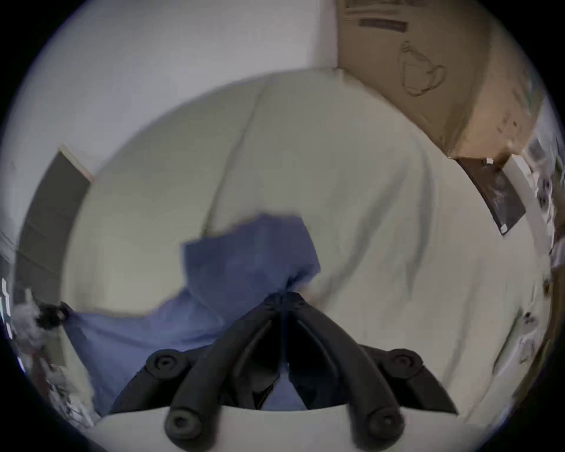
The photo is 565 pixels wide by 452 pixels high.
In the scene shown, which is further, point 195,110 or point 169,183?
point 195,110

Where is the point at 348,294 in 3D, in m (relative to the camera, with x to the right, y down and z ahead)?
(0.058, 0.059, 0.132)

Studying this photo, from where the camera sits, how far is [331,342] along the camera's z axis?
0.056 metres

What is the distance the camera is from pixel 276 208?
183mm

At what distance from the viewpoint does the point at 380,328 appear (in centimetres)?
11.2

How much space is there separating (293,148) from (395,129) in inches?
7.43

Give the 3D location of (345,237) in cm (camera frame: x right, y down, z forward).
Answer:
(6.1, 1.0, 15.4)

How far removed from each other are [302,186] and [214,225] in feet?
0.374

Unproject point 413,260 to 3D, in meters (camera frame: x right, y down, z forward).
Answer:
(0.129, 0.033, 0.129)

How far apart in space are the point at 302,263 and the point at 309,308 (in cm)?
6.9

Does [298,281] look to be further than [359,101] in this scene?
No

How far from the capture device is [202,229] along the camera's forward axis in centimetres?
19.0

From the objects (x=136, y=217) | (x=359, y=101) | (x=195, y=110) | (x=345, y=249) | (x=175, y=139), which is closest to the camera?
(x=345, y=249)

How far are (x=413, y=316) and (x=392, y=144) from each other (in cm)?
23.3

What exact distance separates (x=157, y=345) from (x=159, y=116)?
2.759 feet

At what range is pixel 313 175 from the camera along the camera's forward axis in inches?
7.61

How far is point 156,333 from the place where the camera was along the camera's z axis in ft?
0.465

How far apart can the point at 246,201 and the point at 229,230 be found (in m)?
0.040

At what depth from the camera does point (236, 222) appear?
0.604 ft

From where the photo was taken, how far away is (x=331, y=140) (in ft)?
0.714

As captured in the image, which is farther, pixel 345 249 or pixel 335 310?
pixel 345 249

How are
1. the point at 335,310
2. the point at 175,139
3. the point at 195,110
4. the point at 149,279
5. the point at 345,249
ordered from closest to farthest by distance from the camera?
the point at 335,310
the point at 345,249
the point at 149,279
the point at 175,139
the point at 195,110

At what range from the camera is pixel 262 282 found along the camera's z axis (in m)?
0.153
